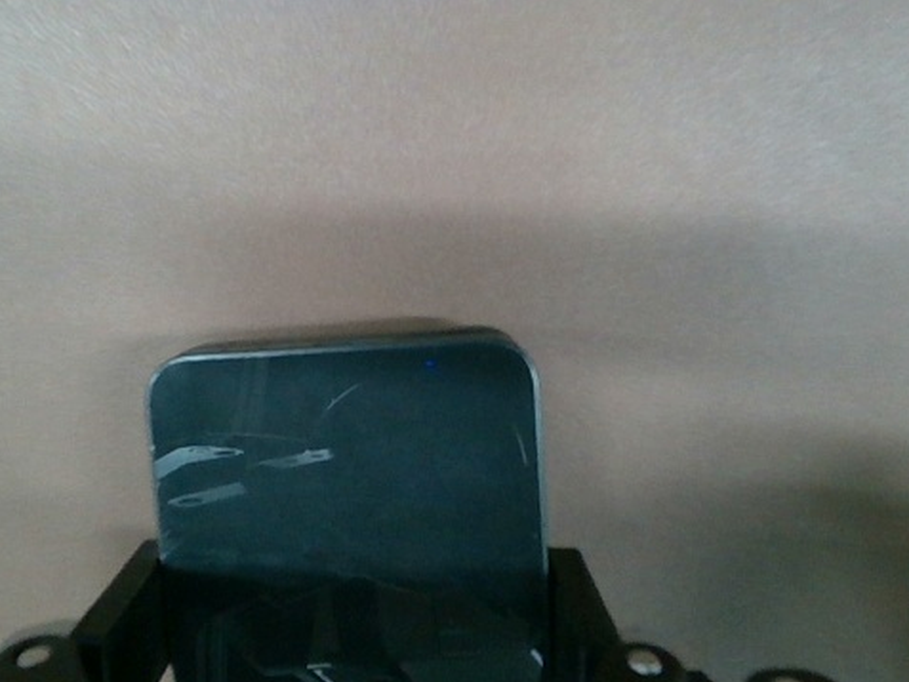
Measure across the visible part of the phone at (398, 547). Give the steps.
Real size ~ 7.4 cm
Endpoints: (163, 560), (543, 540)
Apparent size = sqrt((543 - 163)**2 + (560 - 540)**2) = 381 px
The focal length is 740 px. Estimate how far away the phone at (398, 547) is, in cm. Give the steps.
Depth = focal length * real size / apparent size = 740 * 7.4 / 381 = 14.4 cm
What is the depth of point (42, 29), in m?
0.15
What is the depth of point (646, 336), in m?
0.16
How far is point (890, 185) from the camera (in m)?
0.16
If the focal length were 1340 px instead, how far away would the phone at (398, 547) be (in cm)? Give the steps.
Depth = focal length * real size / apparent size = 1340 * 7.4 / 381 = 26.0 cm
